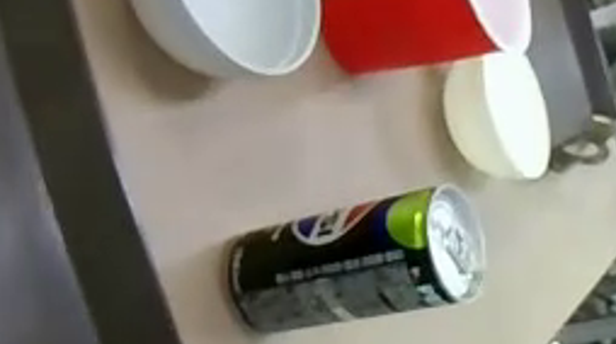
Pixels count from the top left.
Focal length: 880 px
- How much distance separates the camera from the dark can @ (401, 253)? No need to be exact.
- Looks like 38 cm.
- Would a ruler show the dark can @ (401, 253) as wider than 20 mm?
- yes
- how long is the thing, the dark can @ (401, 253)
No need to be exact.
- 13 cm end to end.
